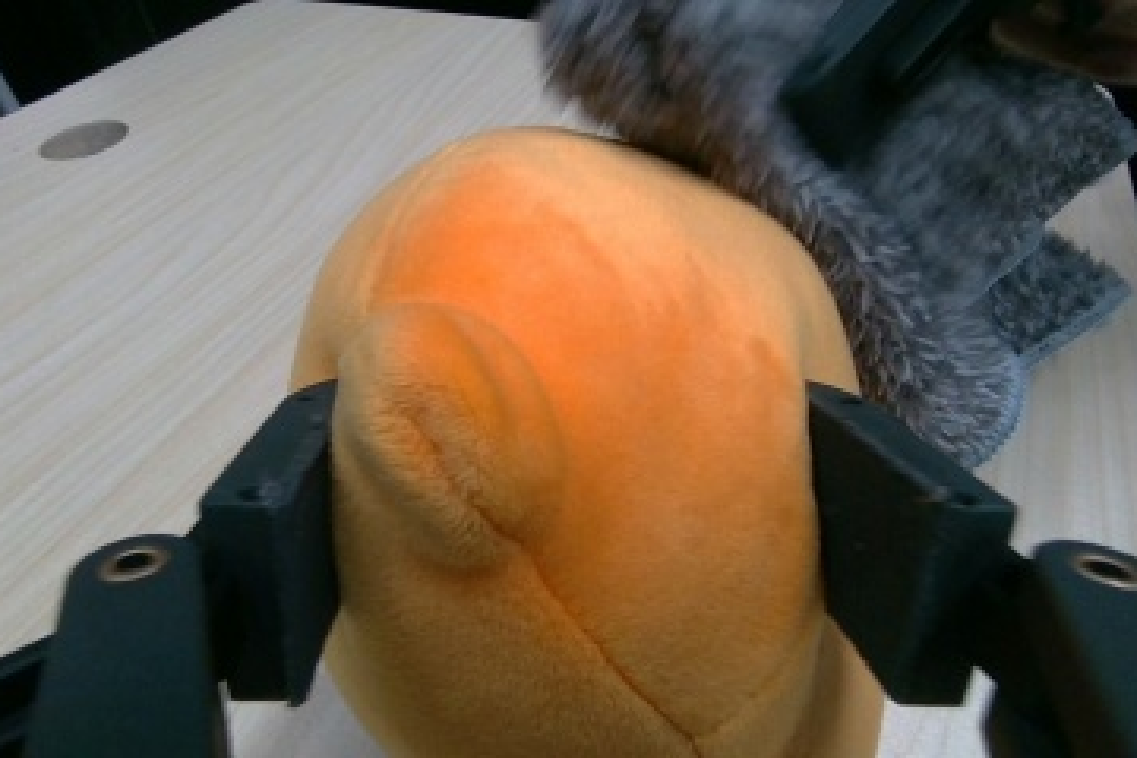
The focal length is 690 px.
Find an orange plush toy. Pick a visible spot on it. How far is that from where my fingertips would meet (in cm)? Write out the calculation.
Where the fingertips would meet: pixel (566, 424), depth ≈ 11.4 cm
Orange plush toy: pixel (570, 326), depth ≈ 7.6 cm
Ahead = object depth - fingertip depth = 7.6 - 11.4 = -3.8 cm
Right of the fingertips ≈ -0.3 cm
Down from the fingertips ≈ -1.3 cm
Total distance = sqrt(ahead^2 + right^2 + down^2) = sqrt((-3.8)^2 + (-0.3)^2 + (-1.3)^2) = 4.0 cm
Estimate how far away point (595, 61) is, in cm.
11.5
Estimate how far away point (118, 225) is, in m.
0.325
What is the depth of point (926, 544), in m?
0.066
